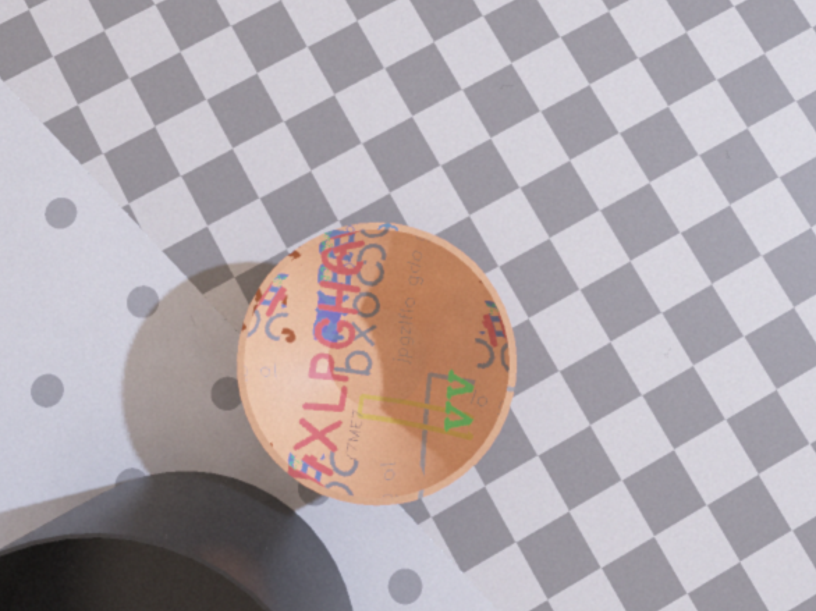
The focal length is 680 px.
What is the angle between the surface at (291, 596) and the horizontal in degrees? 90
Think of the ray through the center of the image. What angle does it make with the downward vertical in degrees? 3
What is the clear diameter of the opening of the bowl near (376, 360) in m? 0.095
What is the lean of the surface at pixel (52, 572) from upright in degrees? 90
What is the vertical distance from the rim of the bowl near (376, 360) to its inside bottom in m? 0.029
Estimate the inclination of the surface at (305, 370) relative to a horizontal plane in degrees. 42
